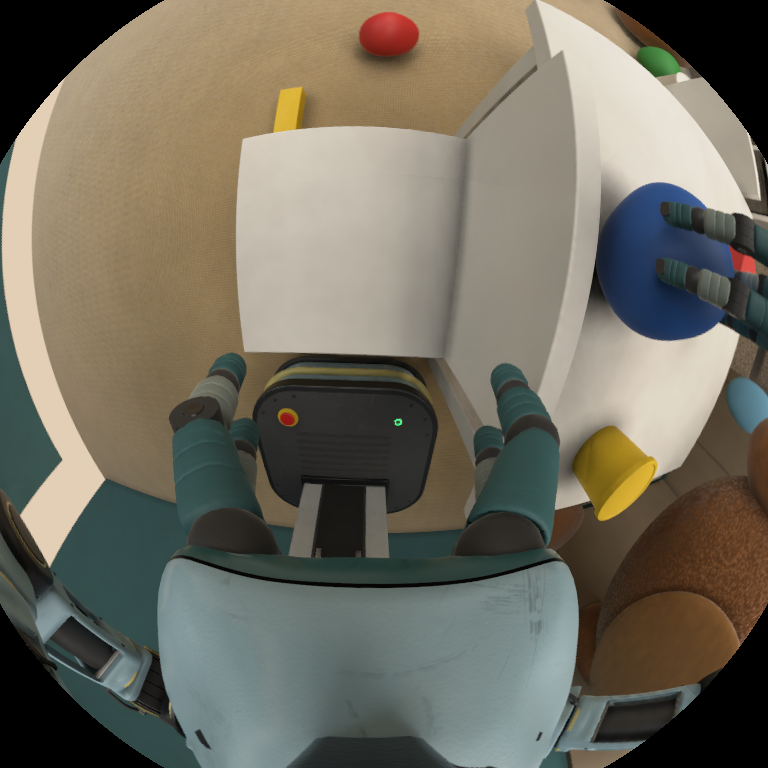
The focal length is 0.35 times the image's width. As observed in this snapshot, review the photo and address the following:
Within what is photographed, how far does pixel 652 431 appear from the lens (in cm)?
28.2

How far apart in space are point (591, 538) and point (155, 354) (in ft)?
7.493

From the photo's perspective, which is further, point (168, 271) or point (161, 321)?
point (161, 321)

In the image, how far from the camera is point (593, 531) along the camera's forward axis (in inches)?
41.87

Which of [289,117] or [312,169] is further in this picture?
[289,117]

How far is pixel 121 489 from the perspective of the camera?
3.485 ft

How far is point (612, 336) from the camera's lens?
0.670ft

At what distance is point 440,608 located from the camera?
0.024 meters

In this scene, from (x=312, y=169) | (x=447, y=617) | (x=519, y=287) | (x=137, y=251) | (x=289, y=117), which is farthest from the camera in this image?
(x=137, y=251)

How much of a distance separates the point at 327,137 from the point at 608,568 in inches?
76.94

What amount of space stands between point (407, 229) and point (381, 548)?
0.587 m

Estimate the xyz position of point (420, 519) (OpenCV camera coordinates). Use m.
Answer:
(0.175, 0.651, 1.161)

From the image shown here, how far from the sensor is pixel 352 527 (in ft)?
1.746

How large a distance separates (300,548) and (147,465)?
1.215m

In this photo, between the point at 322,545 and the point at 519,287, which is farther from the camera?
the point at 322,545

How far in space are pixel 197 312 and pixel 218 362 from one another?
2.588ft

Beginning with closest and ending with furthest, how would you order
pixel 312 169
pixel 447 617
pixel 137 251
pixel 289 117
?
pixel 447 617 → pixel 312 169 → pixel 289 117 → pixel 137 251

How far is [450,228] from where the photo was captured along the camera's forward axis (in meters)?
0.330

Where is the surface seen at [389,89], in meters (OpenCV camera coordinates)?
(0.015, -0.784, 0.395)

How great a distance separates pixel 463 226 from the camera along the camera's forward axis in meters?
0.317

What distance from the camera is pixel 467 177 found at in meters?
0.280

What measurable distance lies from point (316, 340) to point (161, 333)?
2.383 ft

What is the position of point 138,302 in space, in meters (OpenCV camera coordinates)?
(-0.859, -0.285, 0.621)
